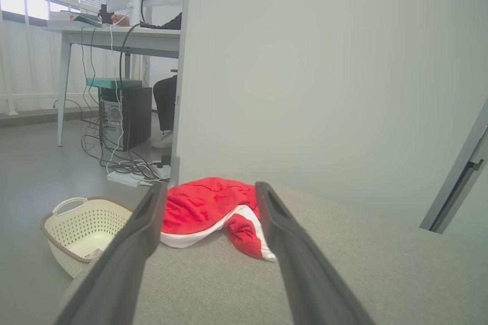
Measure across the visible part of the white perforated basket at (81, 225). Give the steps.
Real size ≈ 25.1 cm
Edges: (52, 253), (110, 200)
Size in the image = √((110 - 52)² + (253 - 200)²) = 79 px
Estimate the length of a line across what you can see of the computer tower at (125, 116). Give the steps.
Real size ≈ 44.5 cm
Edges: (125, 88), (126, 148)
Size in the image = √((126 - 125)² + (148 - 88)²) = 60 px
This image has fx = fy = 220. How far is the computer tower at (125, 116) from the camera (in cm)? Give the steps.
Depth = focal length · real size / size in the image = 220 · 44.5 / 60 = 163.2 cm
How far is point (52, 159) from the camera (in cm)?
142.3
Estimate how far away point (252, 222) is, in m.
0.33
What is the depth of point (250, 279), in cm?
27.6
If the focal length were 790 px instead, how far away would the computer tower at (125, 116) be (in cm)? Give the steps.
Depth = focal length · real size / size in the image = 790 · 44.5 / 60 = 585.9 cm
